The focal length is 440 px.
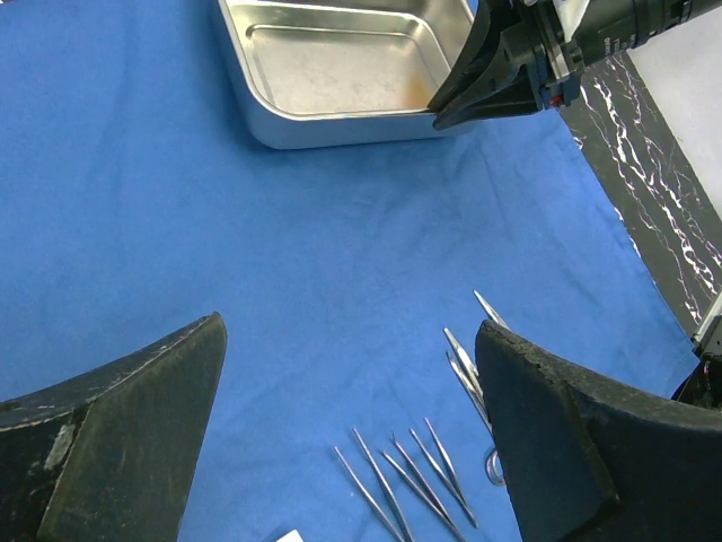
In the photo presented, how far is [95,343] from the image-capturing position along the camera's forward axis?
0.873 ft

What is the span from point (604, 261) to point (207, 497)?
1.505 ft

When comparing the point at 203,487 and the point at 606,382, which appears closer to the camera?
the point at 606,382

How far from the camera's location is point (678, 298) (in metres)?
0.562

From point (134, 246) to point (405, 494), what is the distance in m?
0.264

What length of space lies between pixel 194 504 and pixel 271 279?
0.501 ft

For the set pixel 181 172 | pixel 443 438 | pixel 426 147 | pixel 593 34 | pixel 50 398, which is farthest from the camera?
pixel 426 147

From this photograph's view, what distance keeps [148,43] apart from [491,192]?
32.1cm

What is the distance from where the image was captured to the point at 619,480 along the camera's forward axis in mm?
68

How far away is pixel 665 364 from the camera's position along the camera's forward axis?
0.506 meters

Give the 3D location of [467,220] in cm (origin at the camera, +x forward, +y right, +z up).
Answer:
(41.7, 10.8, 5.0)

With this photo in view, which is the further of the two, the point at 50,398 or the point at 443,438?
the point at 443,438

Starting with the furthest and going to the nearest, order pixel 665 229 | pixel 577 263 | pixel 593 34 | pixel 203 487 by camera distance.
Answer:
pixel 665 229
pixel 577 263
pixel 203 487
pixel 593 34

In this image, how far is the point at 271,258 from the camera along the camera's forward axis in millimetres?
326

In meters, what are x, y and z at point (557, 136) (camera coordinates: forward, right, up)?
(0.498, 0.232, 0.156)

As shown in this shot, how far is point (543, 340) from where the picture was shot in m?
0.431

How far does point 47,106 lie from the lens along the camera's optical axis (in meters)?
0.280

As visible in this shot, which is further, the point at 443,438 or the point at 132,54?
the point at 443,438

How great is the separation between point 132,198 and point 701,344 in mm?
667

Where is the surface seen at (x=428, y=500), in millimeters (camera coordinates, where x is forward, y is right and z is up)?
(340, 58, -175)

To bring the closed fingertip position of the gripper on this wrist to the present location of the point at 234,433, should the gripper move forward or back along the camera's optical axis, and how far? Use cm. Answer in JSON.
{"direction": "forward", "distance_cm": 14.1}

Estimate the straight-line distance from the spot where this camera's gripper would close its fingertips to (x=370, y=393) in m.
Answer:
0.204

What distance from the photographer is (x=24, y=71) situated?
0.278 meters

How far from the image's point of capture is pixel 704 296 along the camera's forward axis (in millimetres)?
591

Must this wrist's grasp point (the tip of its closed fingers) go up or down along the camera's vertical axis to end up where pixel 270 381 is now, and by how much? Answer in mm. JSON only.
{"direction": "down", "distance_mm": 56}

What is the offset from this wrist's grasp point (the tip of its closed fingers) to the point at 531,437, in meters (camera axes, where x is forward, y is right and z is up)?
(-0.049, 0.043, -0.019)

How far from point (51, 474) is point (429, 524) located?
0.335 metres
